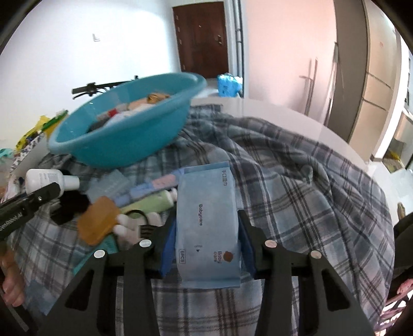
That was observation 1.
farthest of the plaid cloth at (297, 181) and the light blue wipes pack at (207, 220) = the plaid cloth
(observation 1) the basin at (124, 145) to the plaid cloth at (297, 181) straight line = 9.0in
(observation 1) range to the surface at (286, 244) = 5.3in
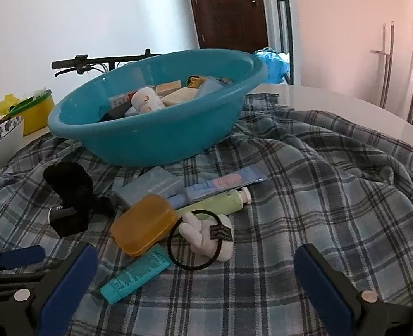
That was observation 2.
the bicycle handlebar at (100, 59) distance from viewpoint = 29.9in
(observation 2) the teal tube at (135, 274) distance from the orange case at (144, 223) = 1.8in
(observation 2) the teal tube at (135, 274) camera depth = 7.0in
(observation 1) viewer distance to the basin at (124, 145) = 7.8in
